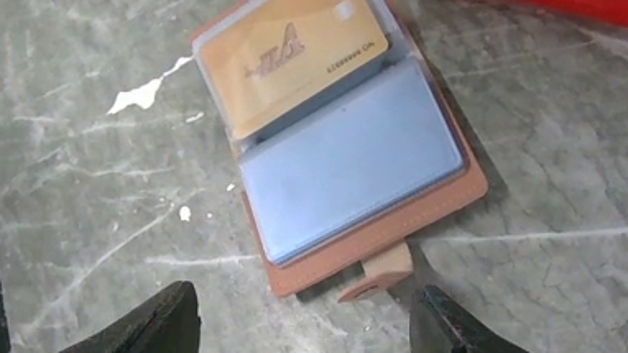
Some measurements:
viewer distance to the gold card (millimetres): 302
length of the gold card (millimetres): 85
